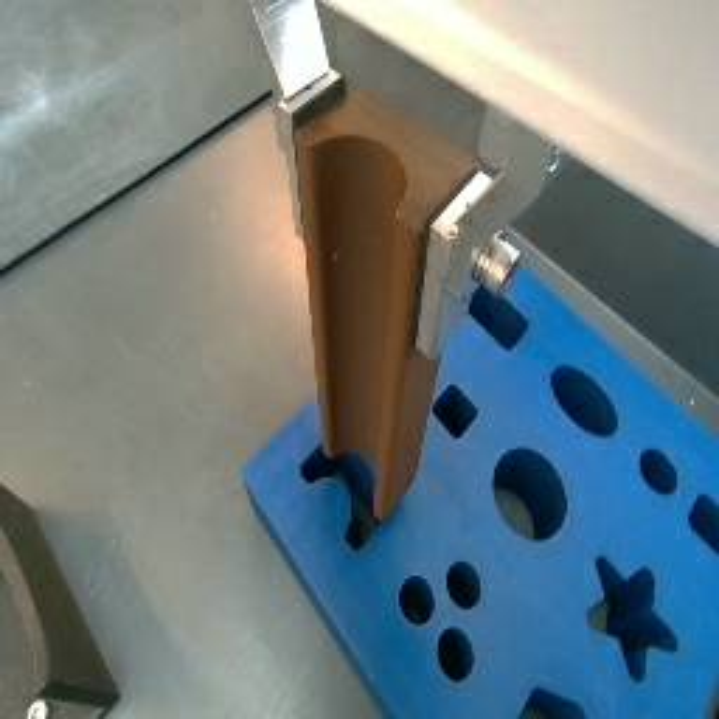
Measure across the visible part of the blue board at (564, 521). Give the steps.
Actual size ≈ 24.0 cm
Edges: (353, 662), (701, 430)
Size in the image = √((701 − 353)² + (662 − 430)²) = 418 px
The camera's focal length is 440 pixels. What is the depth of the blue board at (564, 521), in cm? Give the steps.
Distance = focal length × actual size ÷ size in the image = 440 × 24.0 ÷ 418 = 25.3 cm
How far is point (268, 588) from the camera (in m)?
0.276
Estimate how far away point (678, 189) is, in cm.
6.3
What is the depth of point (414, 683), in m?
0.212
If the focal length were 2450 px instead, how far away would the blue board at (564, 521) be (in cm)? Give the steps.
Distance = focal length × actual size ÷ size in the image = 2450 × 24.0 ÷ 418 = 140.7 cm
